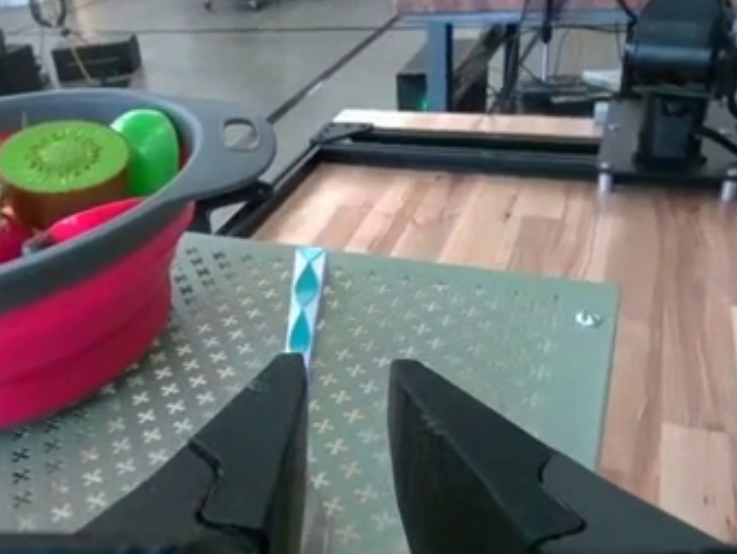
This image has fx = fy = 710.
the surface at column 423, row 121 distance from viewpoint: 92.2 cm.
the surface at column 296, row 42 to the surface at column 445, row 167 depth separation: 376.9 cm.
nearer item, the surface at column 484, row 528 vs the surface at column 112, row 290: The surface at column 484, row 528.
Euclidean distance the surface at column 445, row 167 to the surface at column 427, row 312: 53.8 cm.
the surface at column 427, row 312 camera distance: 29.8 cm.
